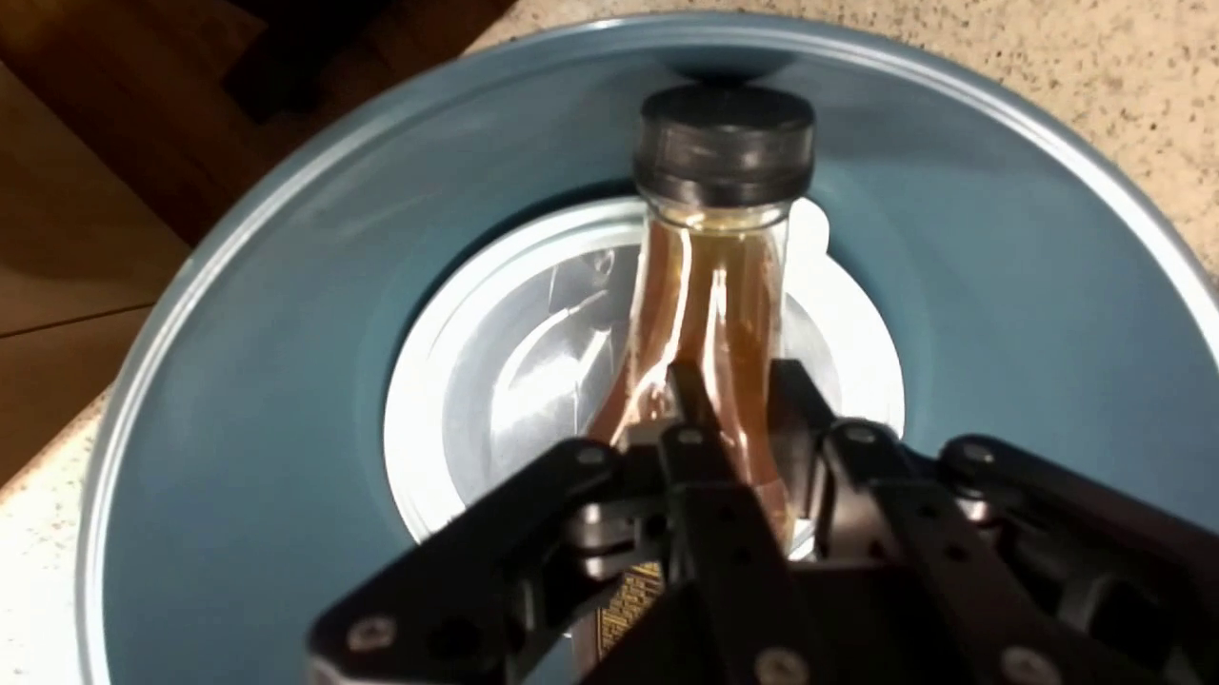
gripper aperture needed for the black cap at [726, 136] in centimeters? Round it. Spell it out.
three centimetres
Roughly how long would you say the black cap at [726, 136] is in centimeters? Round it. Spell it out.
four centimetres
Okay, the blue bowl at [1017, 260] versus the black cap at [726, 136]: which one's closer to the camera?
the black cap
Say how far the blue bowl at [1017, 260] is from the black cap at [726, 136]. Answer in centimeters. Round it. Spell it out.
eleven centimetres
